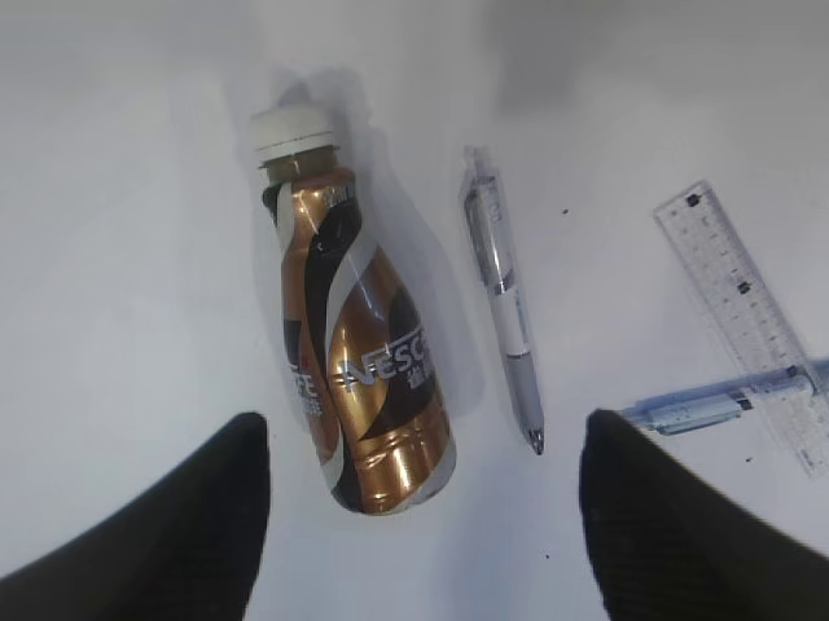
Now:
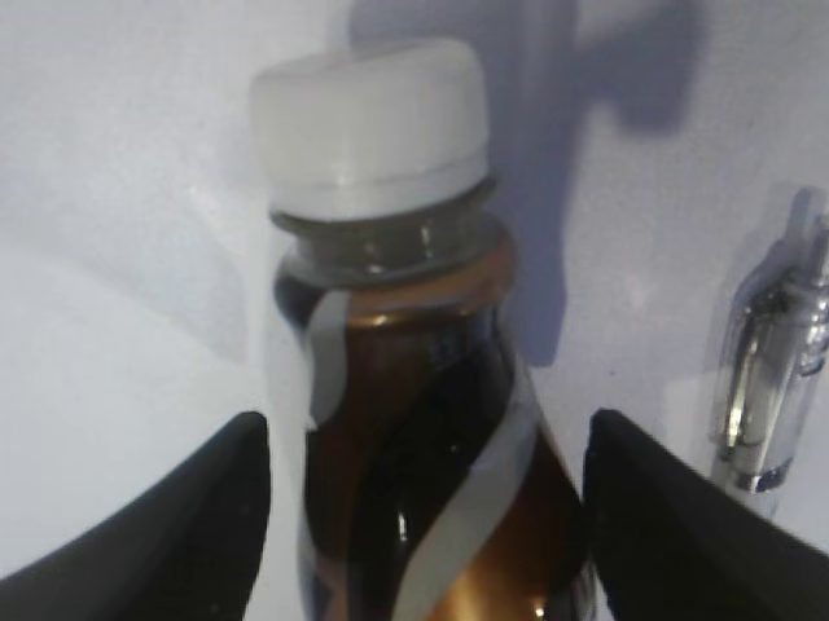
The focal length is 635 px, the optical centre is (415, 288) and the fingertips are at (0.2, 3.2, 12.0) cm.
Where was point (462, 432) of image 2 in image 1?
[344, 231]
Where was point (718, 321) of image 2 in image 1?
[454, 211]
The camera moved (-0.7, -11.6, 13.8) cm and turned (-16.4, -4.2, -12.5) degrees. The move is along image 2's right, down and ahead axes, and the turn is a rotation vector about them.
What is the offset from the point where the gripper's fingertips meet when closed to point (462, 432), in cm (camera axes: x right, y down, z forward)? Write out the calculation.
Match in image 1: (344, 231)
Lens distortion: small
Corrected for the turn = (344, 231) rotated by (16.4, 4.2, 12.5) degrees = (423, 29)
Shift in y = 29 − 432 = -403 px
Pixels from centre = 29 − 288 = -259 px
Depth = (focal length × move down − pixels from centre × move ahead) / shift = (635 × (-11.6) − (-259) × 13.8) / (-403) = (-7366 − (-3574.2)) / (-403) = -3791.8 / (-403) = 9.4 cm
Right of the camera = (x − centre x) × depth / focal length = (462 − 415) × 9.4 / 635 = 0.7 cm
Down from the camera = (y − centre y) × depth / focal length = (432 − 288) × 9.4 / 635 = 2.1 cm
From the fingertips = (right, down, depth) − fingertips = (0.7, 2.1, 9.4) − (0.2, 3.2, 12.0) = (0.5, -1.1, -2.6) cm
Would closing now pinch that exact spot? no
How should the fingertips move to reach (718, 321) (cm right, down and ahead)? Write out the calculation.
Match in image 1: (454, 211)
Lens distortion: small
Corrected for the turn = (454, 211) rotated by (16.4, 4.2, 12.5) degrees = (544, 31)
Shift in y = 31 − 321 = -290 px
Pixels from centre = 31 − 288 = -257 px
Depth = (focal length × move down − pixels from centre × move ahead) / shift = (635 × (-11.6) − (-257) × 13.8) / (-290) = (-7366 − (-3546.6)) / (-290) = -3819.4 / (-290) = 13.2 cm
Right of the camera = (x − centre x) × depth / focal length = (718 − 415) × 13.2 / 635 = 6.3 cm
Down from the camera = (y − centre y) × depth / focal length = (321 − 288) × 13.2 / 635 = 0.7 cm
From the fingertips = (right, down, depth) − fingertips = (6.3, 0.7, 13.2) − (0.2, 3.2, 12.0) = (6.1, -2.5, 1.2) cm
Would closing now pinch that exact spot? no
